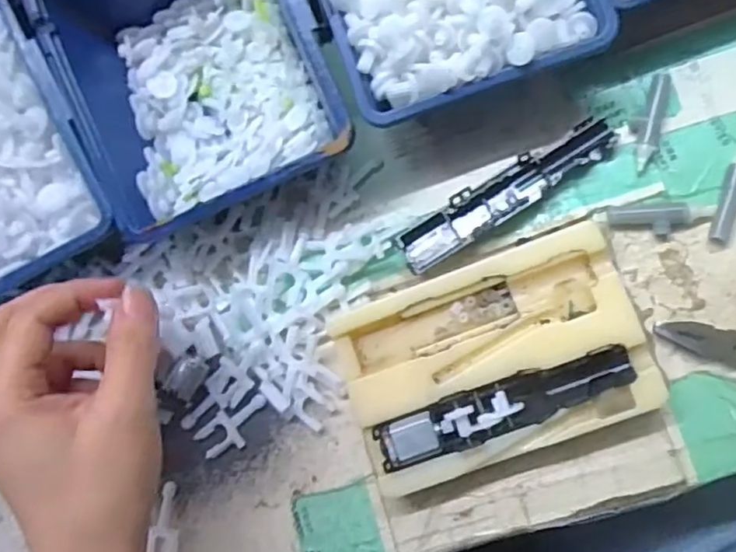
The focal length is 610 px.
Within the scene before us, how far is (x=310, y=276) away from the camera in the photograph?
32.1 cm

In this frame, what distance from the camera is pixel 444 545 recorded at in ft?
0.984

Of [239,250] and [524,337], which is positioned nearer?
[524,337]

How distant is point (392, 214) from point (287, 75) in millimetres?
92

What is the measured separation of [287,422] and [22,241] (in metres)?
0.157

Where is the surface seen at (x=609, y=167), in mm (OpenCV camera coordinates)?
(121, -54, 294)

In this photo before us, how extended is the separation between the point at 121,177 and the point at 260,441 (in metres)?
0.149

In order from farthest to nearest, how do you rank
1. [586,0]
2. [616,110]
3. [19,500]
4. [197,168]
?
[197,168]
[616,110]
[586,0]
[19,500]

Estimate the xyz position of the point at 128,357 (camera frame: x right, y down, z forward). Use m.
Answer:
(-0.095, 0.032, 0.257)

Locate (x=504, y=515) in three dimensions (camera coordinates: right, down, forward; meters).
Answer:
(0.067, 0.116, 0.296)

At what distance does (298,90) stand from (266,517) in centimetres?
21.9

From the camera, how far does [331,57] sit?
0.920ft

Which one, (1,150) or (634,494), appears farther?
(1,150)

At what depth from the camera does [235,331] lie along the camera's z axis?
32.2 cm

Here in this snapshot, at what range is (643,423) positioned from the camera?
0.927 ft

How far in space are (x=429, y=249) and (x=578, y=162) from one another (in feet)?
0.278

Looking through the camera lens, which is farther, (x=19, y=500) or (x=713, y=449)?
(x=713, y=449)

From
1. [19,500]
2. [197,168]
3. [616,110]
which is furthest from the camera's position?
[197,168]

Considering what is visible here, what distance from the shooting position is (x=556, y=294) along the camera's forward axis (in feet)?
0.927

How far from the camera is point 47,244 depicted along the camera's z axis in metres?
0.325

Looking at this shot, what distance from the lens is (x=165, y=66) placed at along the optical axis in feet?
1.122

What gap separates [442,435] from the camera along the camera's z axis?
0.280m

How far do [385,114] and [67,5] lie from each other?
0.177 metres
